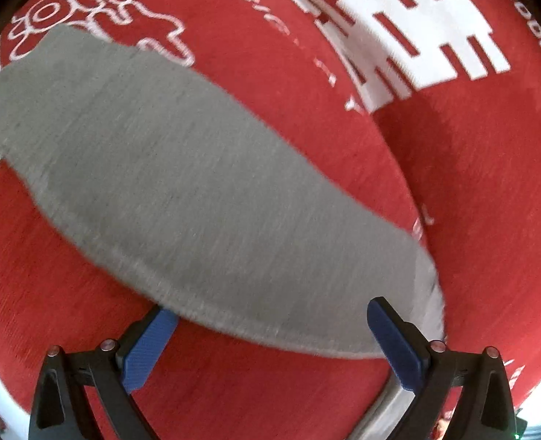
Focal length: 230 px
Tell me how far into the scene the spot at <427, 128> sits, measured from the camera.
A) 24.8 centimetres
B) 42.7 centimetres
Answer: A)
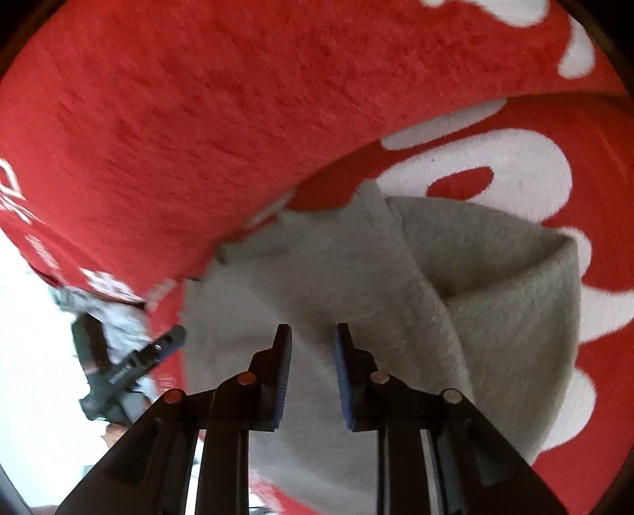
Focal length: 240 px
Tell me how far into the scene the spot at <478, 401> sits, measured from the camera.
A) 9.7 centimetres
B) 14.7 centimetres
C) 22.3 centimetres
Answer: A)
